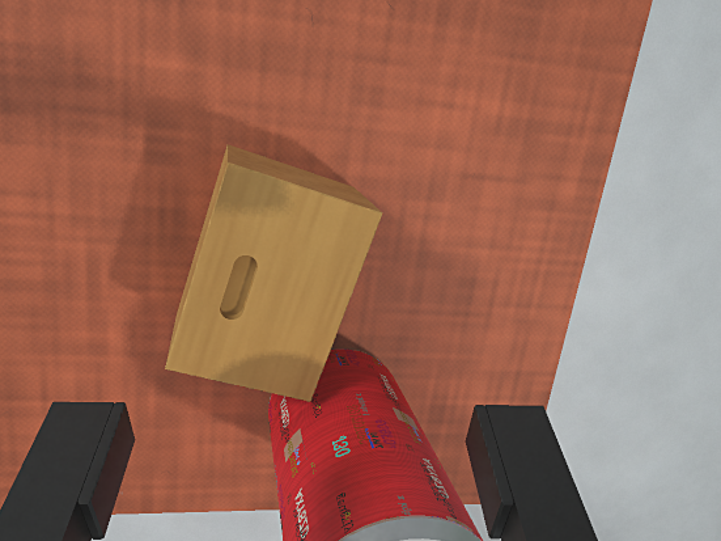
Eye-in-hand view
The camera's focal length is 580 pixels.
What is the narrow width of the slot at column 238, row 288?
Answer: around 0.009 metres
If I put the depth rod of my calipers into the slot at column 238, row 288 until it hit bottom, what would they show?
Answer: around 0.004 metres
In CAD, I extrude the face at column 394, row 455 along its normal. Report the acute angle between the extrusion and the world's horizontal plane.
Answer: around 0°
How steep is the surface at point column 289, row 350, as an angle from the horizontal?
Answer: around 0°
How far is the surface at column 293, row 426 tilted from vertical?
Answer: around 0°
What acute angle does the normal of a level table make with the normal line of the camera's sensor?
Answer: around 22°
